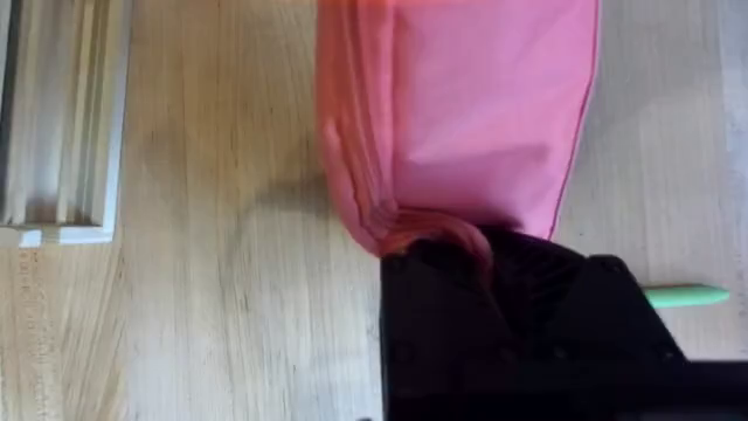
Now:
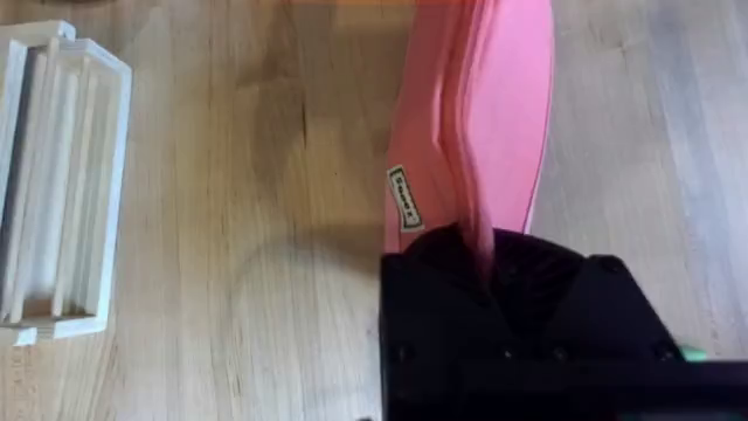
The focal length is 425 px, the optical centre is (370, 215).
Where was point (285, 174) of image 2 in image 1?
[299, 88]
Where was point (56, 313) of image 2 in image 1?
[61, 219]
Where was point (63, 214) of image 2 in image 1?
[65, 119]
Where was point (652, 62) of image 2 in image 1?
out of view
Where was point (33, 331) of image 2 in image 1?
[37, 234]
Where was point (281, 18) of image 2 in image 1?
out of view
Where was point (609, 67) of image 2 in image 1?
out of view
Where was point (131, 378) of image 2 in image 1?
[138, 290]
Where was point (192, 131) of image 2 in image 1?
[200, 36]
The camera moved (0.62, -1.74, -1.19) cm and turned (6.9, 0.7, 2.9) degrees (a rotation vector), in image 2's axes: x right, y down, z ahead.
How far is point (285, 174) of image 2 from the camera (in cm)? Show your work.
Same point in image 1: (299, 88)
Lens distortion: small
With the camera's turn undone = (299, 88) rotated by (-6.9, -0.7, -2.9) degrees = (291, 146)
Shift in y = 146 - 174 = -28 px
Pixels from centre = 146 - 215 = -69 px
Depth = (focal length * move down - pixels from centre * move ahead) / shift = (425 * (-1.74) - (-69) * (-1.19)) / (-28) = (-739.5 - 82.11) / (-28) = -821.61 / (-28) = 29.3 cm
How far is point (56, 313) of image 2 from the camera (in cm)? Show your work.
Same point in image 1: (61, 219)
Lens distortion: small
With the camera's turn undone = (61, 219) rotated by (-6.9, -0.7, -2.9) degrees = (52, 287)
Shift in y = 287 - 313 = -26 px
Pixels from centre = 287 - 215 = 72 px
Depth = (focal length * move down - pixels from centre * move ahead) / shift = (425 * (-1.74) - 72 * (-1.19)) / (-26) = (-739.5 - (-85.68)) / (-26) = -653.82 / (-26) = 25.1 cm
